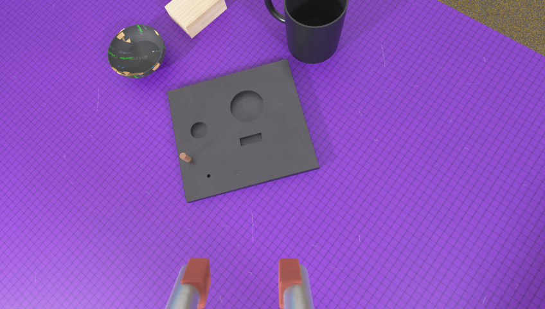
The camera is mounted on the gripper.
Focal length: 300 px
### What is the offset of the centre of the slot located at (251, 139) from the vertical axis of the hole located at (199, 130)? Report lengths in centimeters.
7.5cm

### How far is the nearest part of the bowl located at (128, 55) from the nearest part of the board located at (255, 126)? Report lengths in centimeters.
3.5cm

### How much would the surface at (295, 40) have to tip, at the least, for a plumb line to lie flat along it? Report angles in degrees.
1 deg

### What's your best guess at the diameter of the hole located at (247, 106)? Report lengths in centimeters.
4.8cm

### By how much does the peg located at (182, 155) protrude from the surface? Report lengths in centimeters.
2.0cm

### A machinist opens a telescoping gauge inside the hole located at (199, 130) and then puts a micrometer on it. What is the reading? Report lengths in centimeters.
2.4cm

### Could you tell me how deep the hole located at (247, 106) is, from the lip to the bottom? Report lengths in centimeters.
0.9cm

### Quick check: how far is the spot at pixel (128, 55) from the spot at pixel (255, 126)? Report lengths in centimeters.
23.5cm

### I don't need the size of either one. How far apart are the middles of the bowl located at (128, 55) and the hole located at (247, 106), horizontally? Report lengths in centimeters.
18.7cm

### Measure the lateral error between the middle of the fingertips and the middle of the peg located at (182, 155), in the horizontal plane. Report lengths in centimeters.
16.4cm

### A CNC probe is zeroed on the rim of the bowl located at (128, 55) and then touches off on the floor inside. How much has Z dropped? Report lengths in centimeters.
2.1cm

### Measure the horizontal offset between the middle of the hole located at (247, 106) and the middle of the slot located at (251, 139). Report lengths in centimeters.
4.9cm

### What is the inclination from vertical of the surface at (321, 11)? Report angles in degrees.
1 deg

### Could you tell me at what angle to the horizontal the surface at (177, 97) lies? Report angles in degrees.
0 deg

